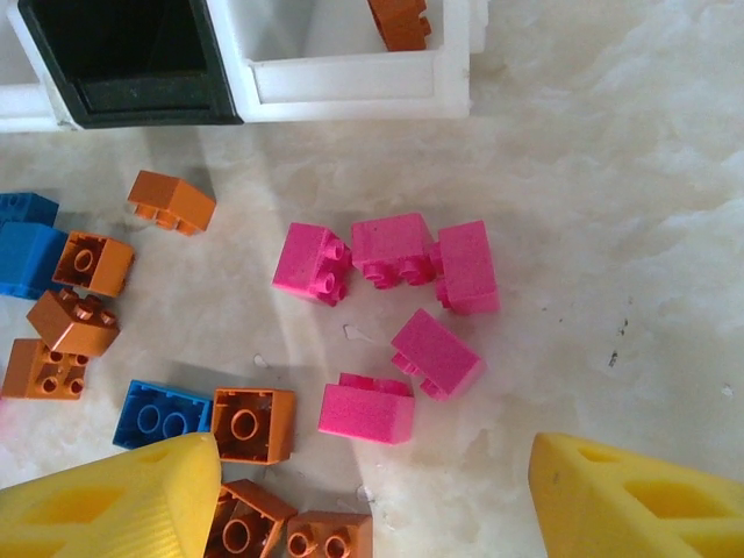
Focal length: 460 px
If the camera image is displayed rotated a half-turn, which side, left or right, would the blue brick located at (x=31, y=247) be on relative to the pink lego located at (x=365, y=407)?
right

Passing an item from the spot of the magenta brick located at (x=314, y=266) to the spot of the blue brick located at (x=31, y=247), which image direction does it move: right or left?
left

